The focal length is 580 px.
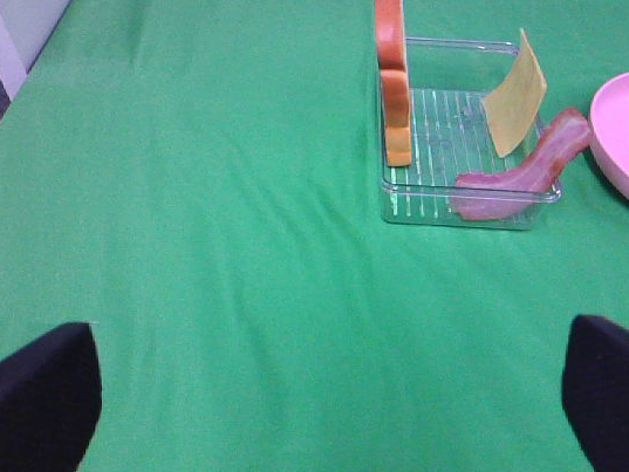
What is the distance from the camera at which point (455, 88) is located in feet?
1.856

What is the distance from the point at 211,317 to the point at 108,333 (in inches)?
2.67

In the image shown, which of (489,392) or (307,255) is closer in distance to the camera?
(489,392)

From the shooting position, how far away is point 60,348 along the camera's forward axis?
0.106m

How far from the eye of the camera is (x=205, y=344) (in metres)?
0.394

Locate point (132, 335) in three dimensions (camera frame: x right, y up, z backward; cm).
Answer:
(-12.2, -6.6, -39.8)

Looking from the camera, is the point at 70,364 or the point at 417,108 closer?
the point at 70,364

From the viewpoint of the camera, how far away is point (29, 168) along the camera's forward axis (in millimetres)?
487

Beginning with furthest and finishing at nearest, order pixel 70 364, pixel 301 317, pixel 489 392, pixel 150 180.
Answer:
pixel 150 180, pixel 301 317, pixel 489 392, pixel 70 364

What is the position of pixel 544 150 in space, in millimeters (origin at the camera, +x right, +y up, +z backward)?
(178, 67, -444)

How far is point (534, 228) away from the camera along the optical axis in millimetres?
463

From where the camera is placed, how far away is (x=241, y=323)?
0.405 meters

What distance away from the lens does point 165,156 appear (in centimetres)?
50.1

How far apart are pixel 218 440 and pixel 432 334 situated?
157mm

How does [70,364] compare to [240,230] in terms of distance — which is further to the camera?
[240,230]

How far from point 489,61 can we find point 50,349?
1.764ft

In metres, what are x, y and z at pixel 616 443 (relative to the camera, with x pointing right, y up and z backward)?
(0.053, -0.037, -0.104)

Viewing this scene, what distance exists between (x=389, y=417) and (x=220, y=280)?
0.152m

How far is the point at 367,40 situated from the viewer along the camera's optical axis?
61.5cm

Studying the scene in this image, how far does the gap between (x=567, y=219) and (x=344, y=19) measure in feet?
1.091

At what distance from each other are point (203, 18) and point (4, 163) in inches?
10.41

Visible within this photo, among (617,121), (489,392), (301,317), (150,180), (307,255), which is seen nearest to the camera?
(489,392)

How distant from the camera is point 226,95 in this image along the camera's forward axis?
55.3cm
